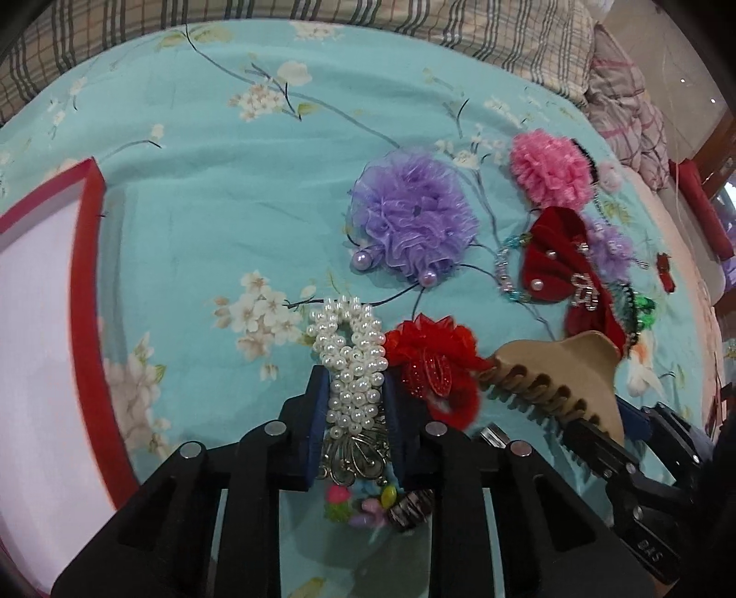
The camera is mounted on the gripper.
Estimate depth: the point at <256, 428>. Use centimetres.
About 7.7 centimetres.
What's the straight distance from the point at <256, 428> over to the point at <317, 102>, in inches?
About 9.1 inches.
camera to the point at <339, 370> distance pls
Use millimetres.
About 123 millimetres.
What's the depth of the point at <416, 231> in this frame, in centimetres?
About 14.7 centimetres.
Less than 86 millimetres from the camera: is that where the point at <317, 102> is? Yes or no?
No.
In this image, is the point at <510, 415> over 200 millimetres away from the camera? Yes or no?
No.
